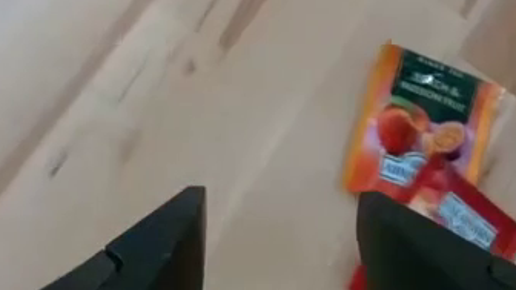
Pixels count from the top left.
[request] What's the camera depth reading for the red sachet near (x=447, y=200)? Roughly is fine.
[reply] 229 mm
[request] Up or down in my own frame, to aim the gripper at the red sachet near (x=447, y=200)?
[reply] Down
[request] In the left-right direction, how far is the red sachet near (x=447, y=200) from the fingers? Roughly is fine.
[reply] Right 82 mm
